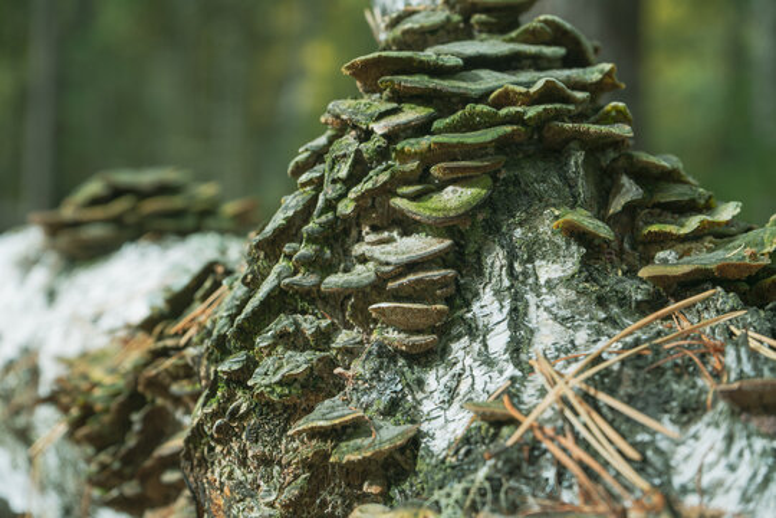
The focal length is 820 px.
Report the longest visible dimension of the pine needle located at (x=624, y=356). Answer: roughly 0.055 metres
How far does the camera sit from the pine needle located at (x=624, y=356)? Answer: roughly 0.168 metres
